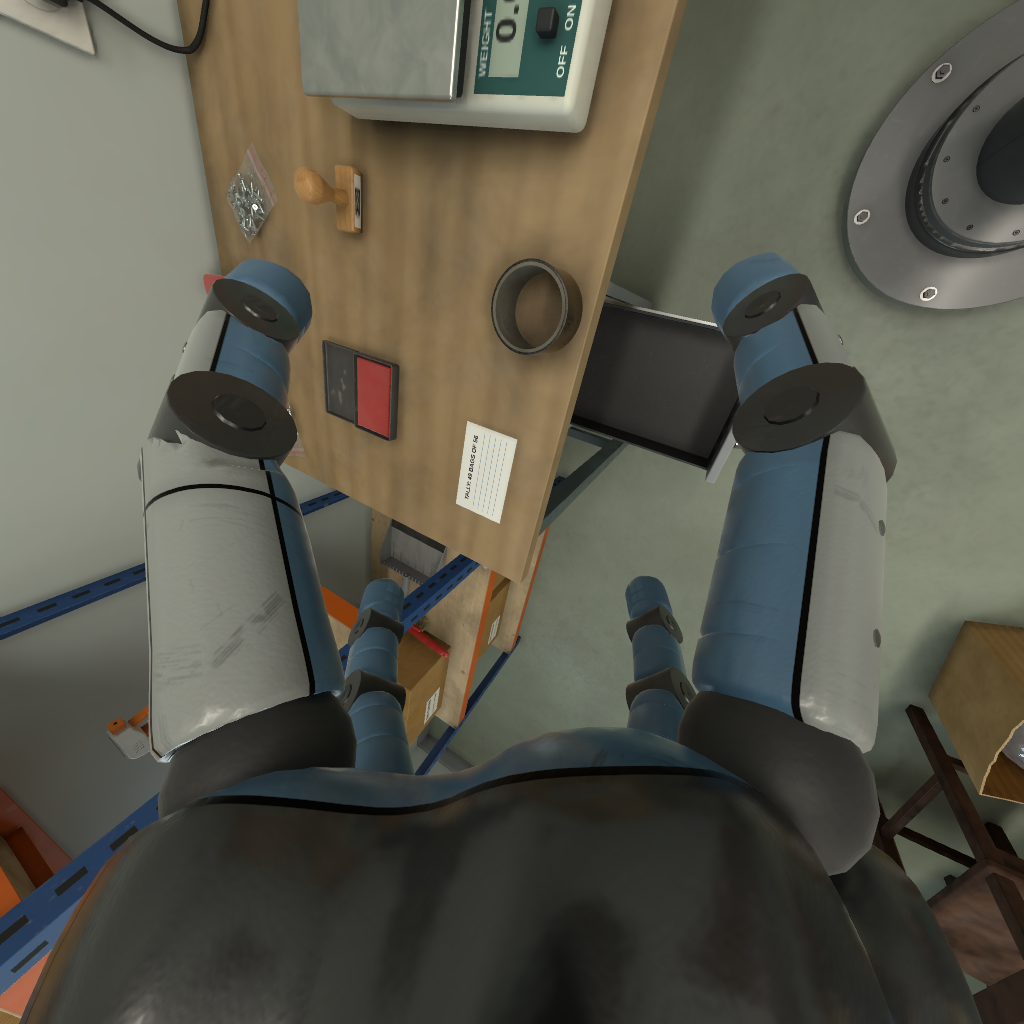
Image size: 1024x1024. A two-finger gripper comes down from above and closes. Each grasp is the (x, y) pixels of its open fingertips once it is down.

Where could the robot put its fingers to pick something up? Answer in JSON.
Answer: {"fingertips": [[318, 227], [330, 152]]}

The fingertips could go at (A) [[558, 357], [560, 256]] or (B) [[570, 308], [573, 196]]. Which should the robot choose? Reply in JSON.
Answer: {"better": "A", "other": "finger_hits_object"}

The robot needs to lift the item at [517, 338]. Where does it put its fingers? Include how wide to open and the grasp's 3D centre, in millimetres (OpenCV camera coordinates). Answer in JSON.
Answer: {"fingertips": [[544, 285], [550, 250]], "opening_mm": 30, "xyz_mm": [35, -241, 372]}

